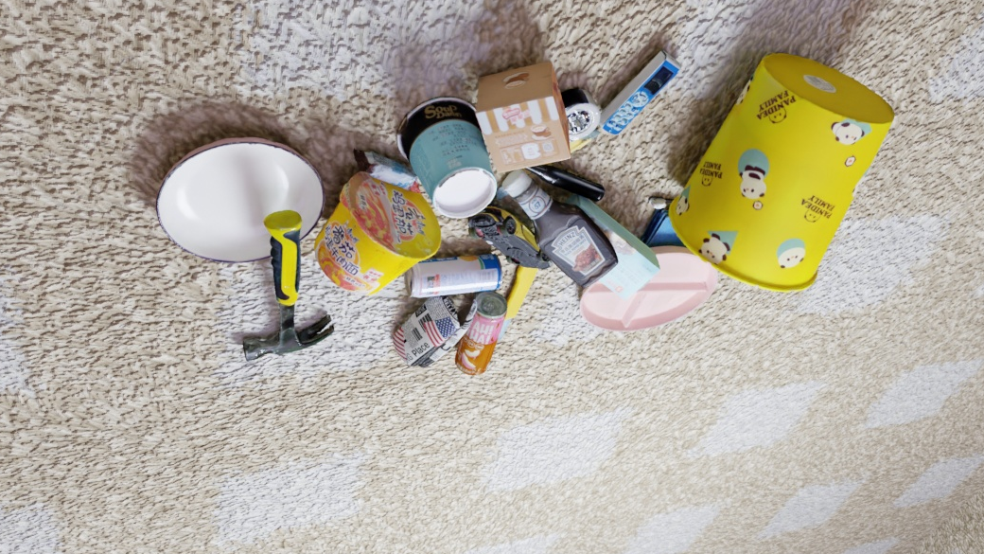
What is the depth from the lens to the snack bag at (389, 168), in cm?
107.9
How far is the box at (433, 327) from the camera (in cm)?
130.3
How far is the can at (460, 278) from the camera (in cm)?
124.7
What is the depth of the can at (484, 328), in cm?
136.3
